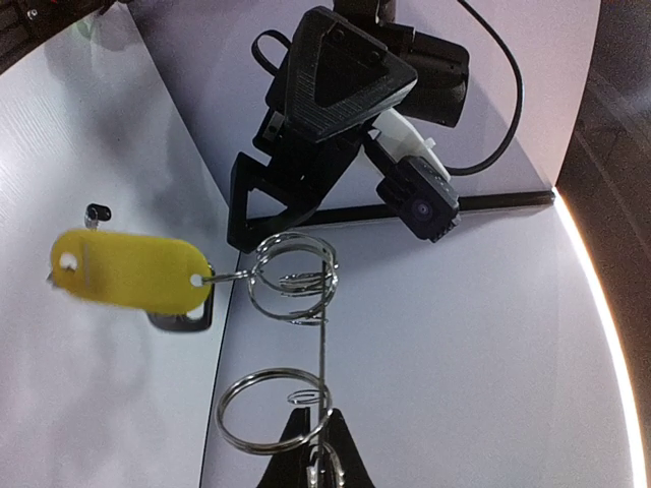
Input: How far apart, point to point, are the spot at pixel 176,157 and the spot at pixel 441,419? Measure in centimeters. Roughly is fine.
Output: Roughly 77 cm in a straight line.
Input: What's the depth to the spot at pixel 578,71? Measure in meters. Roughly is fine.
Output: 0.57 m from the camera.
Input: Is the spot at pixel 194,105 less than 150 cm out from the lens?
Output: Yes
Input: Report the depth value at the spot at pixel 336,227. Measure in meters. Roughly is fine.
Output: I'd estimate 1.01 m.
